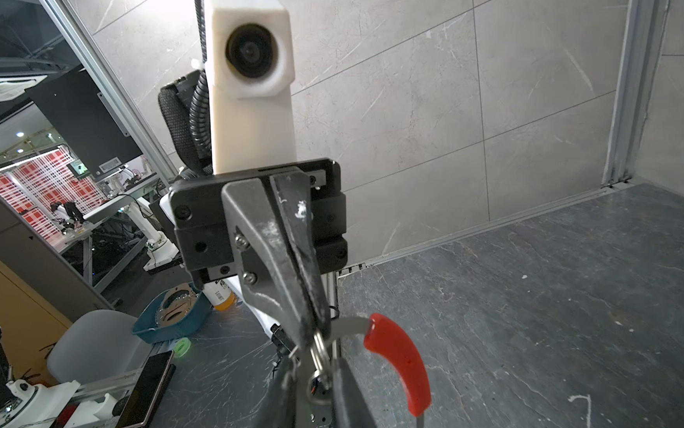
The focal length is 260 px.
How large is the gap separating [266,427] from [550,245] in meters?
0.684

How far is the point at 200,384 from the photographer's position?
0.566 meters

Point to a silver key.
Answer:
(320, 385)

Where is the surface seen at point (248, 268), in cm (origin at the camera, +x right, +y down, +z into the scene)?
(-5.1, 2.7, 13.5)

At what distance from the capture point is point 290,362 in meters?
0.085

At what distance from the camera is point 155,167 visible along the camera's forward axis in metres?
0.602

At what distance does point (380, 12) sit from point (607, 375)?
65.1 cm

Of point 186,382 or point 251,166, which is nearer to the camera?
point 251,166

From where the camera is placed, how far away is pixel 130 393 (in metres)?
0.585

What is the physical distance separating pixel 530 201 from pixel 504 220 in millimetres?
121

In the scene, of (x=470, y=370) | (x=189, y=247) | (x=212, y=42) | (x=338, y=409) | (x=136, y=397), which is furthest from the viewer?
(x=136, y=397)

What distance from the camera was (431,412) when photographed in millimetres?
408

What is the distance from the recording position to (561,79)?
2.029ft

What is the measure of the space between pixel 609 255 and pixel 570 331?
18.2cm

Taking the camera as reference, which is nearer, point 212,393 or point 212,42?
point 212,42

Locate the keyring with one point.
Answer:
(351, 324)

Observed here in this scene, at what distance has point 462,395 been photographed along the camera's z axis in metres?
0.415

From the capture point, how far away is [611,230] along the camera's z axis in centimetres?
57.3

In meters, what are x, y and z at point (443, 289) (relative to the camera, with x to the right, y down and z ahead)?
(0.210, 0.150, 0.578)
